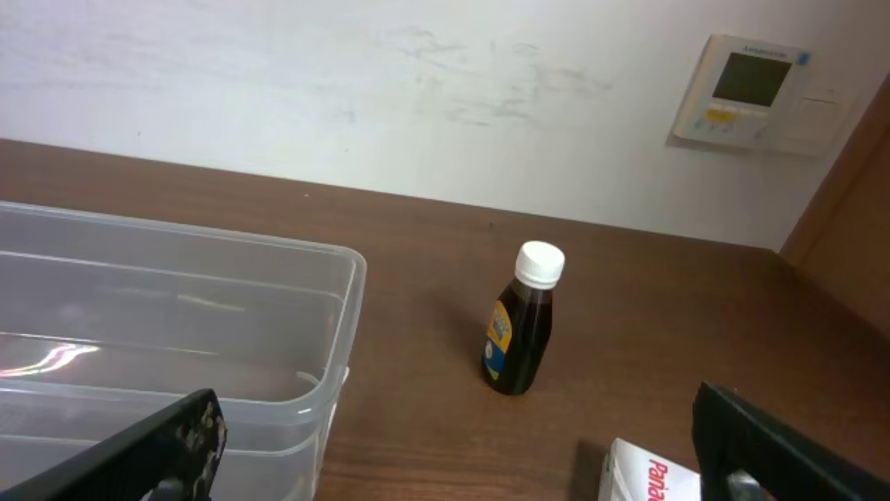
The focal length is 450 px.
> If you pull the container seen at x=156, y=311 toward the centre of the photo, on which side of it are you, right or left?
right
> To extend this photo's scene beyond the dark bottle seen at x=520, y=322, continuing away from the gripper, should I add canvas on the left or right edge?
right
